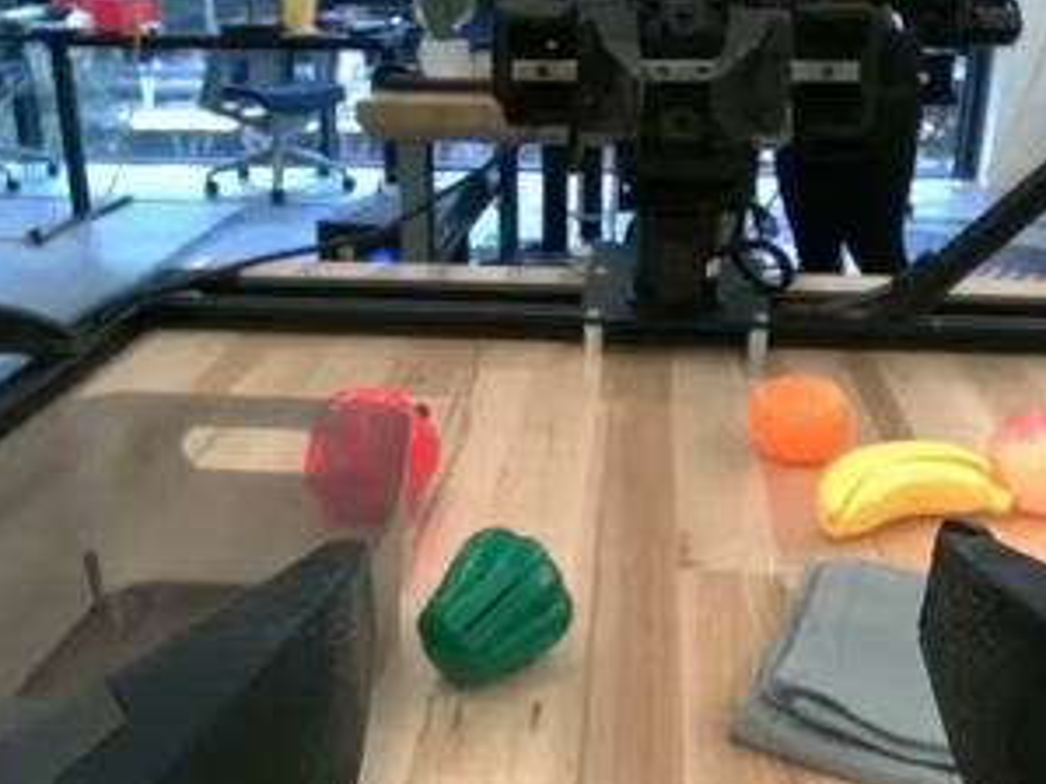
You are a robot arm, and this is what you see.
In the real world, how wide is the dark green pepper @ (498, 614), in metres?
The estimated width of the dark green pepper @ (498, 614) is 0.053 m.

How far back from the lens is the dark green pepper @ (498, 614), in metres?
The depth of the dark green pepper @ (498, 614) is 0.389 m.

